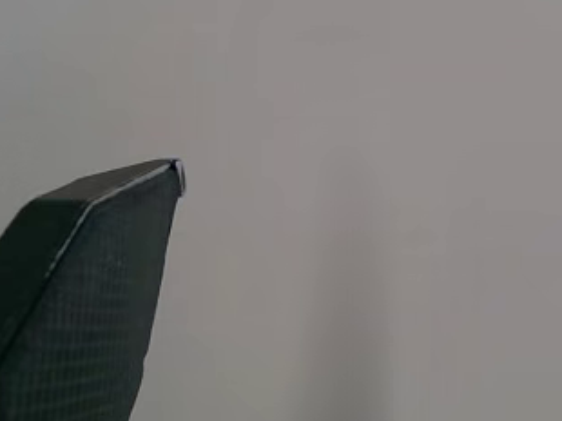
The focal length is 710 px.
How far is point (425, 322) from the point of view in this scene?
17.4 centimetres

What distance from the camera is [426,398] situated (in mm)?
160

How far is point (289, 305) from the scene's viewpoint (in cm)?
17.2

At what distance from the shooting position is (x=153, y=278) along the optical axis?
96mm

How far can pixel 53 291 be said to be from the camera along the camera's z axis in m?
0.068

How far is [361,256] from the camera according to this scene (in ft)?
0.605

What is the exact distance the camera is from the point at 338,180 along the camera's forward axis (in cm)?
20.1

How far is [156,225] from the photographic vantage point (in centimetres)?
9.7

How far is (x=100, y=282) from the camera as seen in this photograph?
0.078m
